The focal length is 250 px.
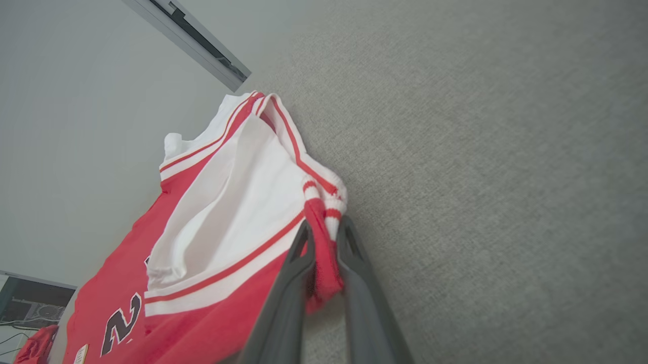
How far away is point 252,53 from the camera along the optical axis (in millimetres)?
612

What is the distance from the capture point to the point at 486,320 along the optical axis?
0.078 m

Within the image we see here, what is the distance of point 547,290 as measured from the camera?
0.234 feet

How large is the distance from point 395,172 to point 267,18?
0.611 metres

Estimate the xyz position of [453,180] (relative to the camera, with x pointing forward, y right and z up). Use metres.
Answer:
(0.100, 0.053, 0.000)

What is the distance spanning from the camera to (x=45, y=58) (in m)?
0.486

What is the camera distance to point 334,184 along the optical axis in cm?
11.7

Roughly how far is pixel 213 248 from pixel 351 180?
96mm

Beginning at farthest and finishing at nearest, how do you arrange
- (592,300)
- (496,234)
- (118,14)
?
1. (118,14)
2. (496,234)
3. (592,300)

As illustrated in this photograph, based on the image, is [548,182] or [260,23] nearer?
[548,182]

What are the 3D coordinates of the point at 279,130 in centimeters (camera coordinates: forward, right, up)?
(17.8, -3.1, 3.6)

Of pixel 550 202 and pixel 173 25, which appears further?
pixel 173 25

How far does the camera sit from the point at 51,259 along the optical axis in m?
0.739

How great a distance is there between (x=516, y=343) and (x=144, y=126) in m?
0.782

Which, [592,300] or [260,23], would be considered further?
[260,23]

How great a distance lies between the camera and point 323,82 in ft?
0.649

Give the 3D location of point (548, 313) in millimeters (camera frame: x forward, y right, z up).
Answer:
(69, 65, -38)

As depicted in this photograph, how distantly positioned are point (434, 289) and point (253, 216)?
0.105 m

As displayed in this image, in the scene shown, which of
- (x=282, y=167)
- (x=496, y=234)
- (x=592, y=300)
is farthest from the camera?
(x=282, y=167)

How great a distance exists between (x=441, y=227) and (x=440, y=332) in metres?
0.036

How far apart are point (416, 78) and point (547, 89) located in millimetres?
61

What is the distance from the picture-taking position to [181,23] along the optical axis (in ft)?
1.769

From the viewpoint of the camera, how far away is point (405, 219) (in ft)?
0.350
